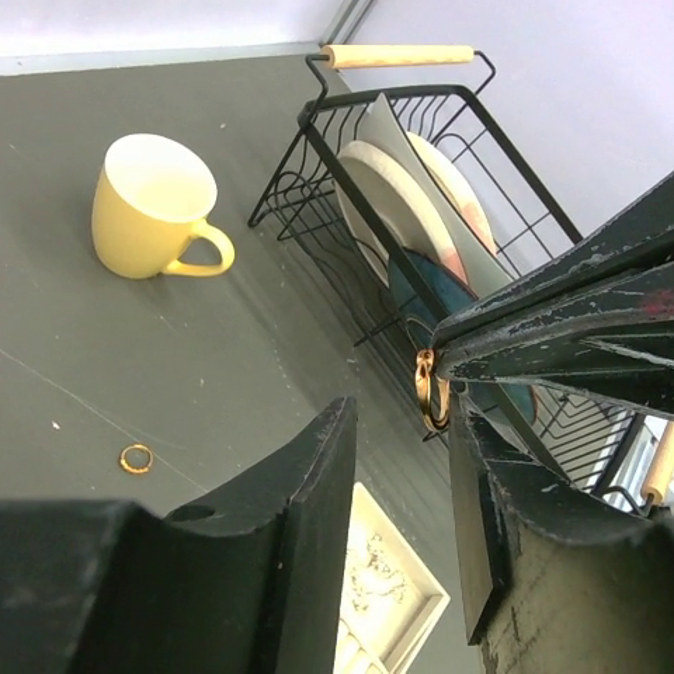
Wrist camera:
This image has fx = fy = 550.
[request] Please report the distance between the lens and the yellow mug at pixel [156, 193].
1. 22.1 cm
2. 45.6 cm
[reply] 2
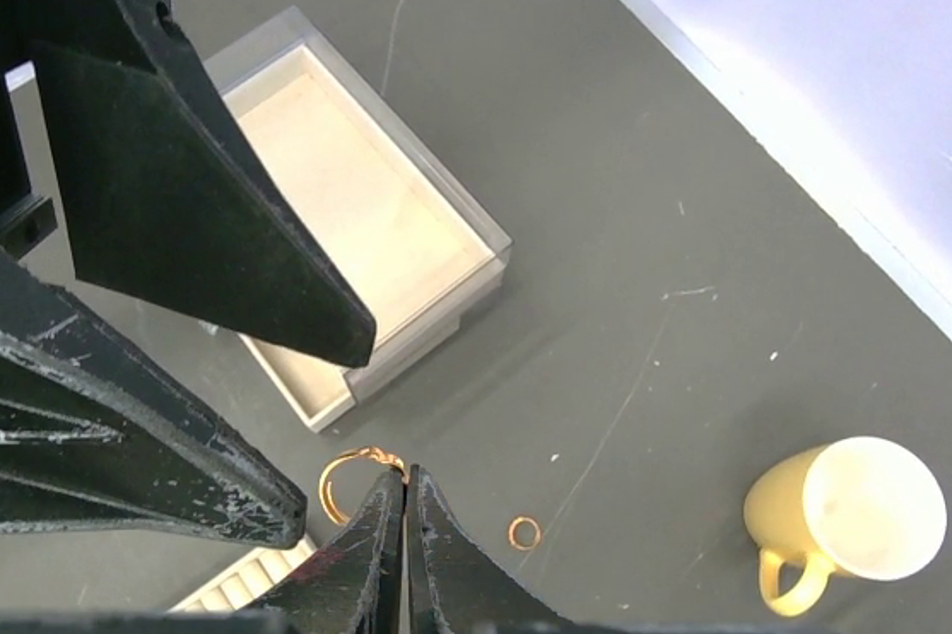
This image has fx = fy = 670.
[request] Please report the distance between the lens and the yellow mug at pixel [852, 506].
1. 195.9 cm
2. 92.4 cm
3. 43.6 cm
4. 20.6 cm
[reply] 3
